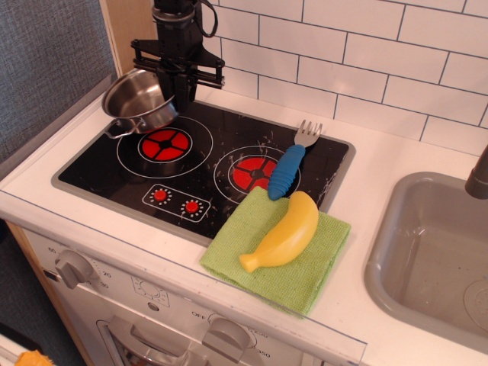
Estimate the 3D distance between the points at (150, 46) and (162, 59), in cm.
1.7
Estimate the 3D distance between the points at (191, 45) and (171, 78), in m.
0.044
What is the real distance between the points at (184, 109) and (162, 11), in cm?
11.0
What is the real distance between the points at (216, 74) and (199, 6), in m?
0.068
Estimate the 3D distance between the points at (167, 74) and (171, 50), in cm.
2.9
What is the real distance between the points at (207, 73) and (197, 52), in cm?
2.3
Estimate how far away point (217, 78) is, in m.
0.474
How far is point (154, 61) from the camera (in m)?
0.493
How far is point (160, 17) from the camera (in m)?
0.430
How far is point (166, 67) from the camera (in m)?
0.483
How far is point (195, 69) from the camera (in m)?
0.480
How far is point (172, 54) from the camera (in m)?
0.462
